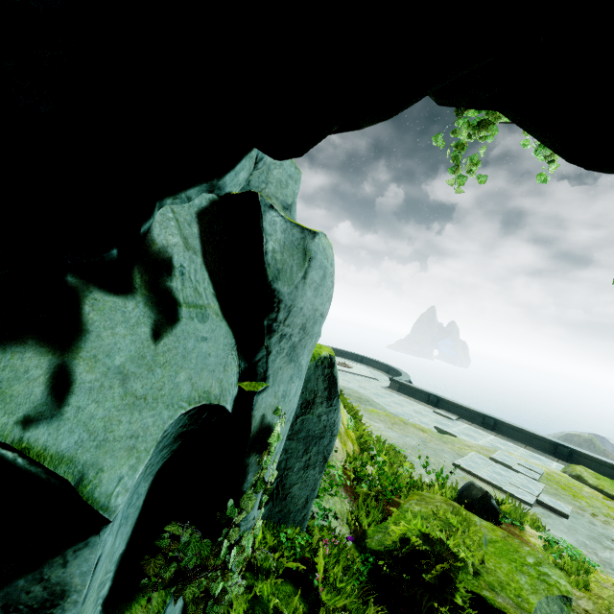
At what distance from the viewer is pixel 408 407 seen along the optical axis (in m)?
20.3

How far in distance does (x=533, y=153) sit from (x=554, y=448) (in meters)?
20.4

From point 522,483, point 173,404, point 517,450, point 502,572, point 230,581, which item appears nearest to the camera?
point 173,404

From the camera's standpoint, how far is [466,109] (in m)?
3.57

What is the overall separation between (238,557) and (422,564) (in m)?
2.93

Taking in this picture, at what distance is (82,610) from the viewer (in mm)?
1999

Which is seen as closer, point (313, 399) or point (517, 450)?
point (313, 399)

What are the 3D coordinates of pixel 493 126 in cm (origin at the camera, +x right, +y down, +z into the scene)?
(213, -207, 351)

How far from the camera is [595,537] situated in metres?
8.65

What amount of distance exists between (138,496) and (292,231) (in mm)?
2804

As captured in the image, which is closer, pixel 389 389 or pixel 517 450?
pixel 517 450

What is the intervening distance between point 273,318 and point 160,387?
1.30 m

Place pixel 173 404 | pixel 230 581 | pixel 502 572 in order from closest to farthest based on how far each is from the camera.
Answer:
pixel 173 404 → pixel 230 581 → pixel 502 572

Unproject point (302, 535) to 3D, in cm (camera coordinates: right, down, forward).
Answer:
(-6, 339, 455)

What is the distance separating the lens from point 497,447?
53.9 feet

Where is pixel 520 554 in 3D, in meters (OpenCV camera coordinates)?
(3.51, 4.07, 5.04)

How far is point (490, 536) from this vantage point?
17.7ft

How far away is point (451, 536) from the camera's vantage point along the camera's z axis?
4723 mm

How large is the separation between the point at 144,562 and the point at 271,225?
10.3 ft

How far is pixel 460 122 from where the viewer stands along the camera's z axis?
359 centimetres

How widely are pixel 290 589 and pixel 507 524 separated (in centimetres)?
534

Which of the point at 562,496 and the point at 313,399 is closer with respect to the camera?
the point at 313,399

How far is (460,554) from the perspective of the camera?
443cm
